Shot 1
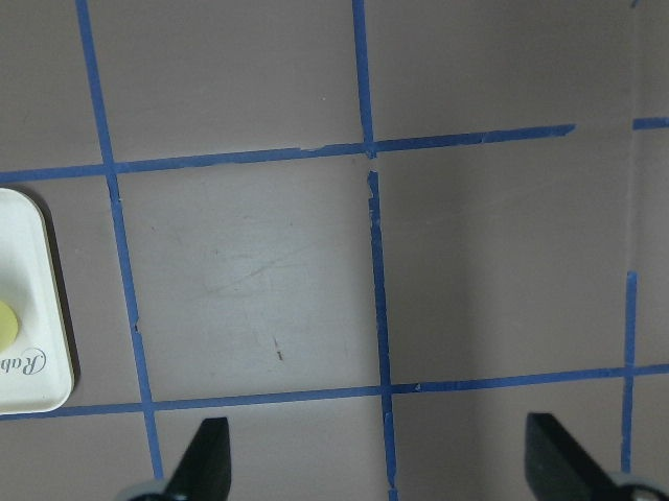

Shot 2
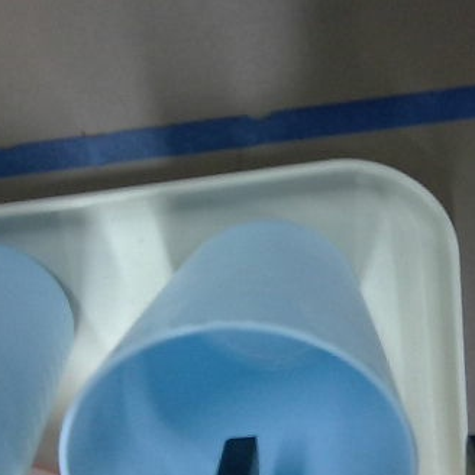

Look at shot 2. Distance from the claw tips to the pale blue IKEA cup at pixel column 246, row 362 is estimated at 7.3 centimeters.
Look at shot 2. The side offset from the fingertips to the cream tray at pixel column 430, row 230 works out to 2.5 centimeters to the right.
